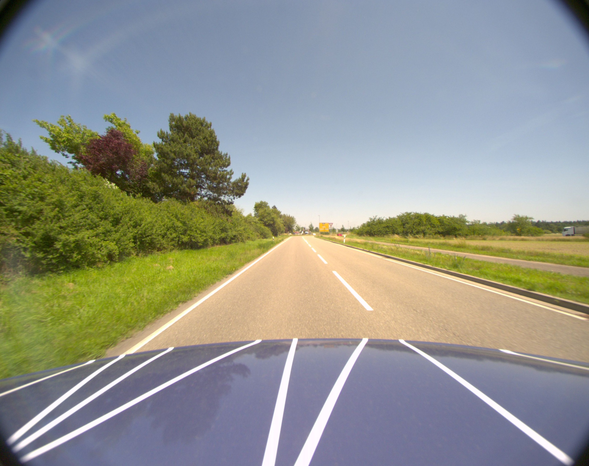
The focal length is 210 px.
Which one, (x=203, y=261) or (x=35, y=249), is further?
(x=203, y=261)

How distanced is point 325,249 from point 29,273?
1691 centimetres

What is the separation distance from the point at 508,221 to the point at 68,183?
313 feet

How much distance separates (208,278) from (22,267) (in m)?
5.10

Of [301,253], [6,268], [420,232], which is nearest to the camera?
[6,268]

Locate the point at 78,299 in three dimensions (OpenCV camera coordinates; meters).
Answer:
(-5.06, 1.49, 4.81)

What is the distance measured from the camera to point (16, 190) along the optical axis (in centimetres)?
596

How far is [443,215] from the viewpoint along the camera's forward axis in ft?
211

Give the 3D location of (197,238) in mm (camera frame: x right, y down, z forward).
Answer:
(-6626, 217, 13895)

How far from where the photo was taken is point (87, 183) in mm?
10206

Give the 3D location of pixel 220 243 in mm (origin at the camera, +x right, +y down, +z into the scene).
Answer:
(-7433, 770, 20606)

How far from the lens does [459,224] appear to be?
57.4 m

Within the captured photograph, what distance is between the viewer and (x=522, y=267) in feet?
29.3

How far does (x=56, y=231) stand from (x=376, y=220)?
238 feet

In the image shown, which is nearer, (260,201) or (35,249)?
(35,249)

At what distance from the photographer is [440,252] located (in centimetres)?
1544

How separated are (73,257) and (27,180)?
3137 millimetres

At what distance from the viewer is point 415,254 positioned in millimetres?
12926

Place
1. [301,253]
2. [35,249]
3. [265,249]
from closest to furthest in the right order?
[35,249]
[301,253]
[265,249]

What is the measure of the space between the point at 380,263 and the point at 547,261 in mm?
8114

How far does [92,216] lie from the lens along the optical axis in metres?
8.01

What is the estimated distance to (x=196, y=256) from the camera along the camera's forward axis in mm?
12720

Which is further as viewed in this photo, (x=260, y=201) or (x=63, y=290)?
(x=260, y=201)
